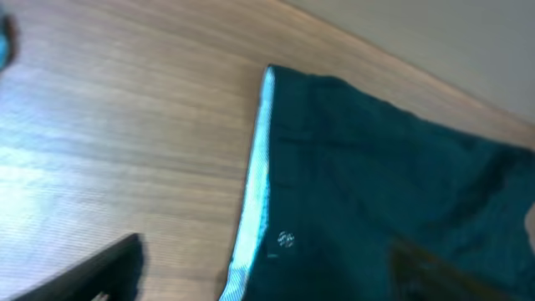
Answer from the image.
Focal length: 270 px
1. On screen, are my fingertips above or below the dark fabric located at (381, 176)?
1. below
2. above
1
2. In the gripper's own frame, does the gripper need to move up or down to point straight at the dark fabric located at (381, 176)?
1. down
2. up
1
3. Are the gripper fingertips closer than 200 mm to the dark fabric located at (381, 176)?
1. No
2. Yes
1
